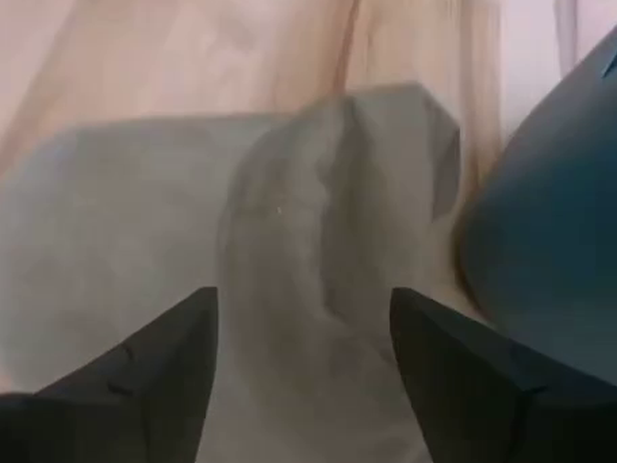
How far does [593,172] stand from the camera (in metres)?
0.14

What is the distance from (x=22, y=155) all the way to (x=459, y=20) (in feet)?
0.86

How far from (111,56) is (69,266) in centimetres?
12.1

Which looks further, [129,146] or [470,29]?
[470,29]

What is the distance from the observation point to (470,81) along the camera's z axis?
0.27m

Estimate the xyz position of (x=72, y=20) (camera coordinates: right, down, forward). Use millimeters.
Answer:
(-114, -102, 200)

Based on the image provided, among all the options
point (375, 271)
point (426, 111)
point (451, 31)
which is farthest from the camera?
point (451, 31)

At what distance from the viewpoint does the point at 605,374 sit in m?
0.16

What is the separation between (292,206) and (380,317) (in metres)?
0.04

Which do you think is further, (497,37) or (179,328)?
(497,37)

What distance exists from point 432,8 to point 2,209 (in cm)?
26.6

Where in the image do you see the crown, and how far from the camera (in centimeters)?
(291, 243), 12.2 centimeters

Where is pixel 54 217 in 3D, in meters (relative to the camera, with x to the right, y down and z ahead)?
(-0.079, -0.004, 0.129)

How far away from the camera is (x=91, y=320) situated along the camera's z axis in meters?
0.13

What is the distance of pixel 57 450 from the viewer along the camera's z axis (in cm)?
3.5

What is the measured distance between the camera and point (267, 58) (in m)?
0.23

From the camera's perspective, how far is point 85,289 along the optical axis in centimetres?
12.6

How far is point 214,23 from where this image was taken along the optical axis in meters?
0.23
